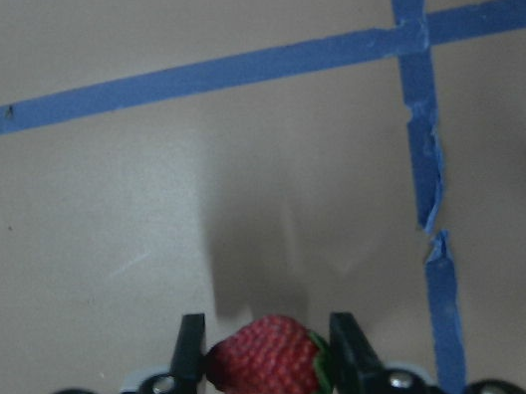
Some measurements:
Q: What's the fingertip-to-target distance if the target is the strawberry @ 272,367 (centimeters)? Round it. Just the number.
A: 3
